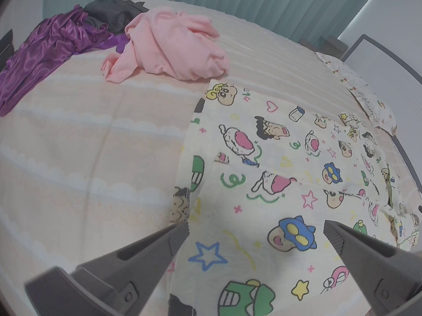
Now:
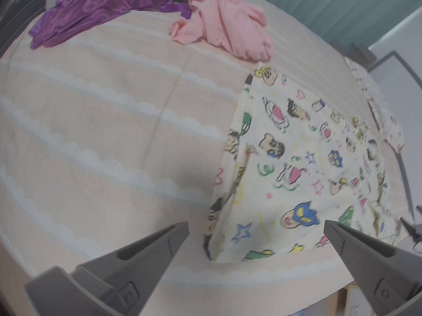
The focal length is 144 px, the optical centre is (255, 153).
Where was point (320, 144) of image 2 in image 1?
[309, 162]
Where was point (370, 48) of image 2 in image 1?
[339, 38]
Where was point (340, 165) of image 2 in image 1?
[338, 179]
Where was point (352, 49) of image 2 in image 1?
[321, 43]
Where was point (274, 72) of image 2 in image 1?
[232, 88]
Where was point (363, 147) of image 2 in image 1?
[359, 145]
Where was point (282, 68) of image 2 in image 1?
[244, 80]
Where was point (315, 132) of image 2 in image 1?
[300, 149]
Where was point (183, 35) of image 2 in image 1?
[116, 72]
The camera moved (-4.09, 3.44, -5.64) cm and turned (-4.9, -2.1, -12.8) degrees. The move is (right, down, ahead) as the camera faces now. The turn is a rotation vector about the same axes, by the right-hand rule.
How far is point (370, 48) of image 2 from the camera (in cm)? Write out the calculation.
In image 1: (339, 38)
Lens distortion: too large to triangulate
Depth ≈ 109.6 cm
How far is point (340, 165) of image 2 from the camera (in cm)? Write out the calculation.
In image 1: (338, 179)
Lens distortion: too large to triangulate
Depth ≈ 28.8 cm
